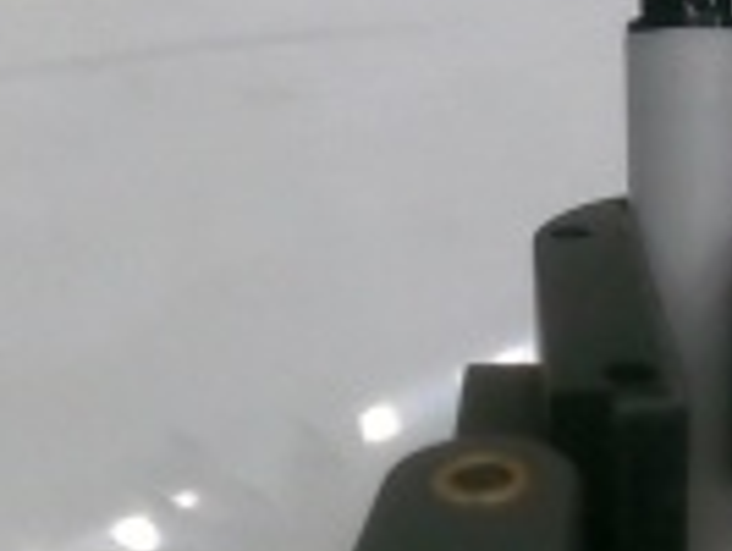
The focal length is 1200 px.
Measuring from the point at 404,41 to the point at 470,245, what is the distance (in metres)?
0.035

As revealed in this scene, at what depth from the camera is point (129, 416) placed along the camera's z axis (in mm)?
177

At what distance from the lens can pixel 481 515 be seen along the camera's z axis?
0.244 ft

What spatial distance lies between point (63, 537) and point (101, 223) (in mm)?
45

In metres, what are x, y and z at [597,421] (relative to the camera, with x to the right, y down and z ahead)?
(0.016, 0.010, 0.083)

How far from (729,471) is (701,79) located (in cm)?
3.6

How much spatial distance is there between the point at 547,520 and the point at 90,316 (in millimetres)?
118

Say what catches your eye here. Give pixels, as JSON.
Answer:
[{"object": "whiteboard marker", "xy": [690, 311]}]

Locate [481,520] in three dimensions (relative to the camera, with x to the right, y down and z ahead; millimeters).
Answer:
(7, 15, 74)

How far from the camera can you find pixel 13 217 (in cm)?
18.3

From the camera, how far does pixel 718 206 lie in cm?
10.5

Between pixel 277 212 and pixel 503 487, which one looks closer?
pixel 503 487

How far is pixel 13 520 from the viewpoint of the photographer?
170 mm

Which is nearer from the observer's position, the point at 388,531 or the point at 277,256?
the point at 388,531

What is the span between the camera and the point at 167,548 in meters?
0.172

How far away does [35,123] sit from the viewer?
0.188 meters

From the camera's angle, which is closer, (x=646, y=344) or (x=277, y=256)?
(x=646, y=344)

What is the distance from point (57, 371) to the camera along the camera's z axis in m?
0.177
